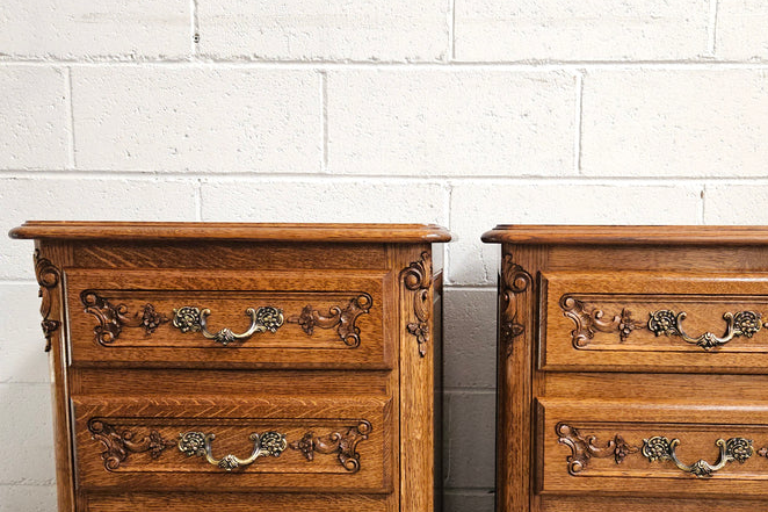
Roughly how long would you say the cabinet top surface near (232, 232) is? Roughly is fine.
approx. 0.6 m
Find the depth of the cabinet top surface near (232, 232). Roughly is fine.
approx. 1.4 m
